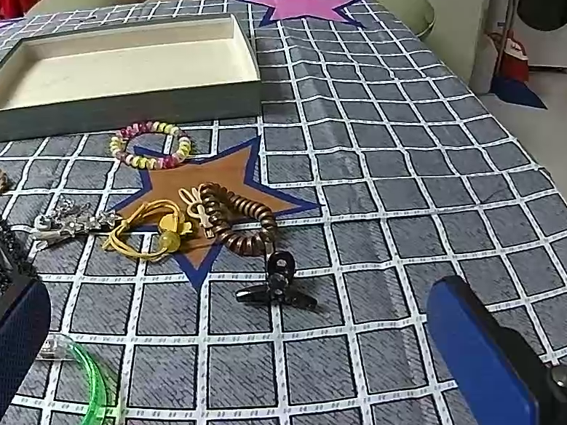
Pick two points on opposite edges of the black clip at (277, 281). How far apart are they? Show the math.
Real span ~ 2.9 cm
Endpoints: (276, 303), (280, 250)
Apparent span = sqrt((280 - 276)**2 + (303 - 250)**2) = 53 px
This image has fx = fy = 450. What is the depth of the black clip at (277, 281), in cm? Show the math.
Depth = focal length * real span / apparent span = 450 * 2.9 / 53 = 24.6 cm
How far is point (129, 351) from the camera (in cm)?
21.8
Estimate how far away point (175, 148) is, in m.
0.377
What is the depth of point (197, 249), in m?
0.280
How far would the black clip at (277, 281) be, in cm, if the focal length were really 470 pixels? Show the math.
Depth = focal length * real span / apparent span = 470 * 2.9 / 53 = 25.7 cm
